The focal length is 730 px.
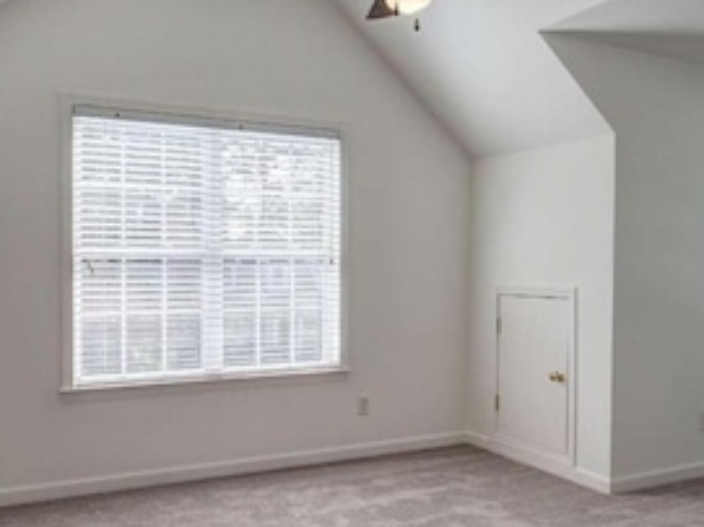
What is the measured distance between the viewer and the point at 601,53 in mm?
4057

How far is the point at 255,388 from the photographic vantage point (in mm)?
4406

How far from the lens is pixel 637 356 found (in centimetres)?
424

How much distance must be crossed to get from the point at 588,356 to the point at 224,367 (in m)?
2.16

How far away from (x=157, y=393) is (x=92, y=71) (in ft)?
6.00

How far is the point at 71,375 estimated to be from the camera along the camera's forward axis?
3.87 metres

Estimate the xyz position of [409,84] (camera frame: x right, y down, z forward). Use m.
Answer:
(0.38, -1.21, 4.93)

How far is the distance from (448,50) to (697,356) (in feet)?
7.86

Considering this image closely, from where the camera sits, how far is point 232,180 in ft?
14.3

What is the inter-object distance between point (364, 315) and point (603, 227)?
157 centimetres

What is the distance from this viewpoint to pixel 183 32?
4.18 metres

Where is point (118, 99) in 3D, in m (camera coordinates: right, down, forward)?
(-1.30, -0.91, 4.00)

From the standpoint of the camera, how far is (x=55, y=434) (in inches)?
151

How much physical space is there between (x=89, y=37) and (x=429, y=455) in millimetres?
3310

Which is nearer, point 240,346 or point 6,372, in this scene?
point 6,372

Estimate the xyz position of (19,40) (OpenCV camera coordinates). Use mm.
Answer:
(-1746, -1168, 3766)

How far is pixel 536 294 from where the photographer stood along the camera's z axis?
465 cm

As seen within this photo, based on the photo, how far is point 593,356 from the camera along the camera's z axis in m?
4.28

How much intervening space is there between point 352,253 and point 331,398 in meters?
0.95
